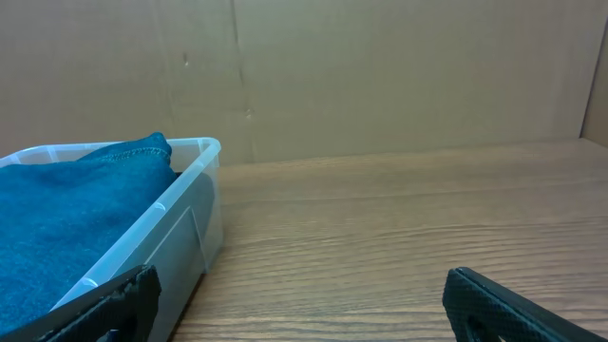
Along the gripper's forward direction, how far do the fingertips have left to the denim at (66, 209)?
Projected onto the approach axis, the distance from the fingertips to the denim at (66, 209) comes to 14cm.

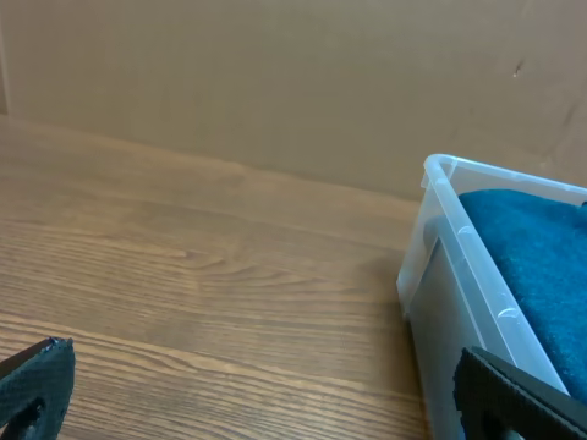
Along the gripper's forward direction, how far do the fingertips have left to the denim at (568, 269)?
Projected onto the approach axis, the distance from the fingertips to the denim at (568, 269) comes to 15cm.

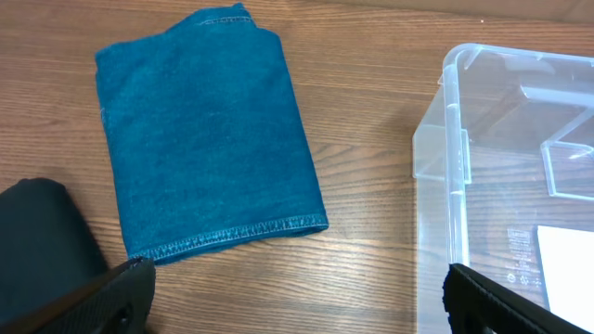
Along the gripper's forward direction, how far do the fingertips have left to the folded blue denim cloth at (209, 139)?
Projected onto the approach axis, the distance from the fingertips to the folded blue denim cloth at (209, 139) comes to 24cm.

